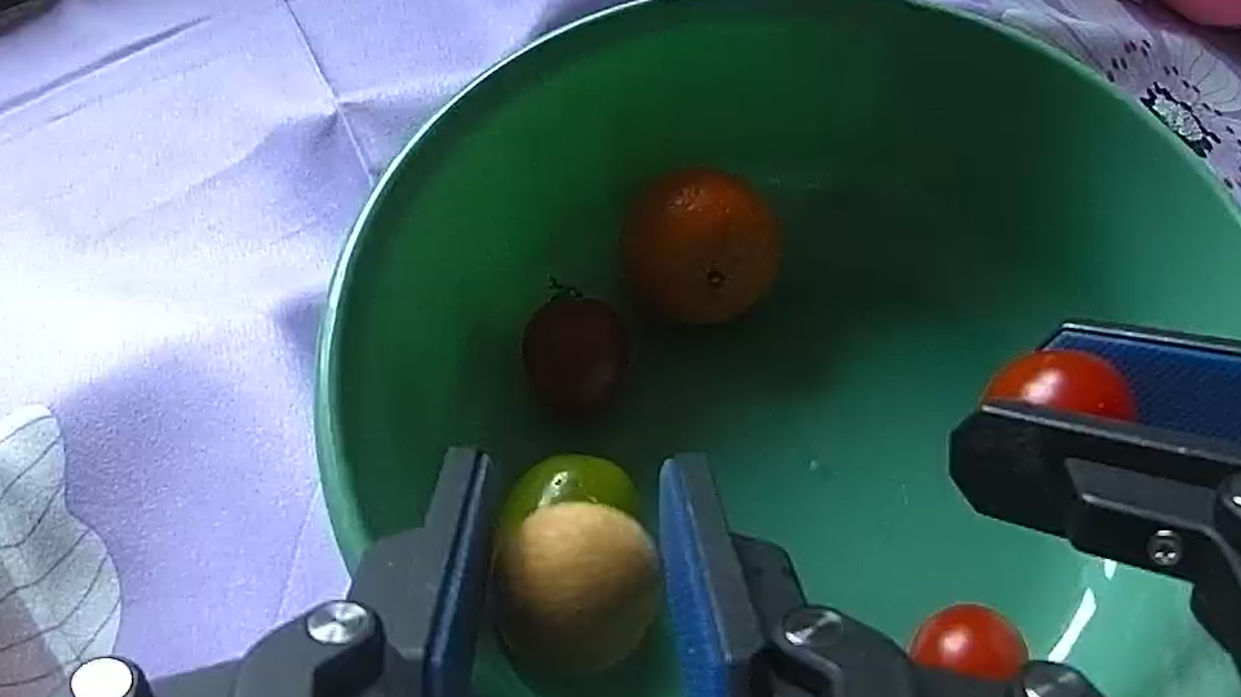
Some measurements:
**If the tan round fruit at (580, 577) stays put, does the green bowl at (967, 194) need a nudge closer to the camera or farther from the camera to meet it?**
closer

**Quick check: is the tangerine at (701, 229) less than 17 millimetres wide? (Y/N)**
N

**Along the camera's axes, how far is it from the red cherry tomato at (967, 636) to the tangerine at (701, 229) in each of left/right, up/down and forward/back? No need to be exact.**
52 millimetres to the left, 88 millimetres up and 55 millimetres forward

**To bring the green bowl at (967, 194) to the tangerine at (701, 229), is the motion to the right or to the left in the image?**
left

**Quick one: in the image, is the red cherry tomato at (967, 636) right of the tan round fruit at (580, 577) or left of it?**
right

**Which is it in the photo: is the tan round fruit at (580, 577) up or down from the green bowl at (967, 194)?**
down

